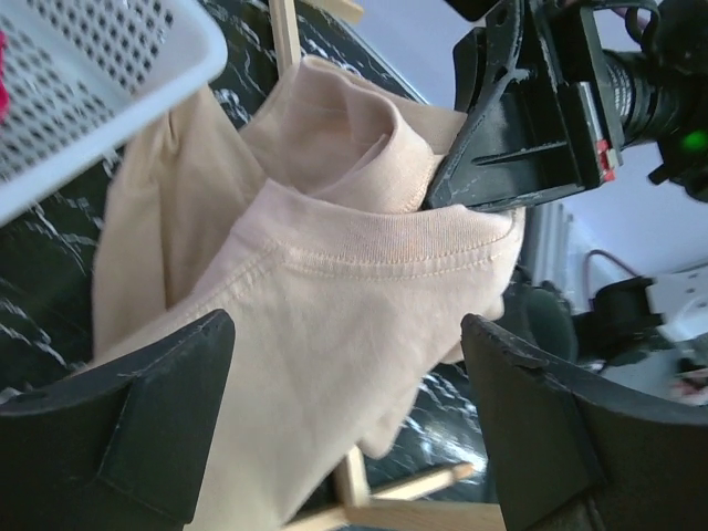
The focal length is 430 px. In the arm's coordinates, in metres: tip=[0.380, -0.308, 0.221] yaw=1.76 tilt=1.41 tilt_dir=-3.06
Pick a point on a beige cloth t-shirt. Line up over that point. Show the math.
Beige cloth t-shirt: pixel (283, 224)
Where the gripper would land: (278, 366)
Offset right in the image: about -0.018 m
Offset up in the image: about 0.051 m
Image right, in the arm's axes = (cos(yaw), sin(yaw)) = (cos(1.76), sin(1.76)) = (-0.188, 0.982)
Image up, in the arm's axes = (-sin(yaw), cos(yaw)) = (-0.982, -0.188)
Move = offset right * image right + offset up * image up = -0.018 * (-0.188, 0.982) + 0.051 * (-0.982, -0.188) = (-0.047, -0.027) m
Target = tip + move = (0.380, -0.308) + (-0.047, -0.027) = (0.333, -0.335) m
Distance to move = sqrt((-0.047)^2 + (-0.027)^2) = 0.054 m
Lined up before moving (within 0.02 m)? 0.054 >= 0.02, so no
